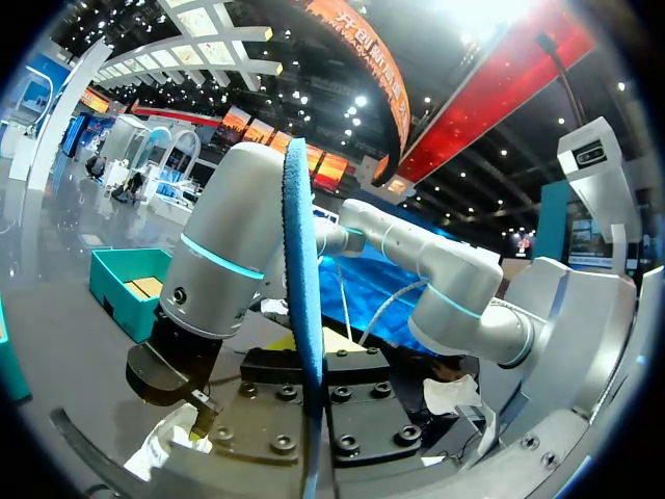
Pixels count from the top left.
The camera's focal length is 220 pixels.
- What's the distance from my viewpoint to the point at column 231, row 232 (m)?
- Approx. 0.17 m.
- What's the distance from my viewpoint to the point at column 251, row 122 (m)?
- Approx. 5.96 m.
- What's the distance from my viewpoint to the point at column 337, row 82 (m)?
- Approx. 4.10 m.
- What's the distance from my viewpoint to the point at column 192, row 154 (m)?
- Approx. 4.94 m.
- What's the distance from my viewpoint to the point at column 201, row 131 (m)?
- Approx. 5.66 m.
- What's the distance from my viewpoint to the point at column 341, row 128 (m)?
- Approx. 5.87 m.
